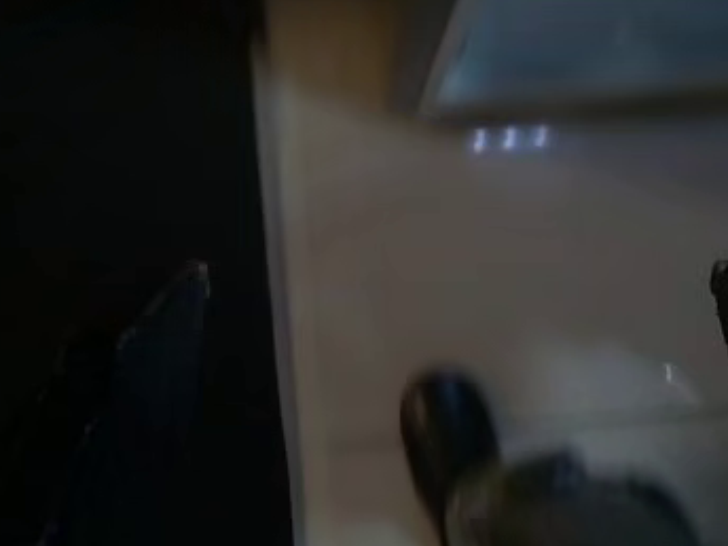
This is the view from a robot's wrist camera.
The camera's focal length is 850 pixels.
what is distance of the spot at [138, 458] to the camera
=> 0.086 meters
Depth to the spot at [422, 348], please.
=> 0.664 meters
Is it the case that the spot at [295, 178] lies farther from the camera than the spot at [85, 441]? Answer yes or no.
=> yes
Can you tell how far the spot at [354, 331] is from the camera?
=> 0.664 meters
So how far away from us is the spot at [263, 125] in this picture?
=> 0.659 meters
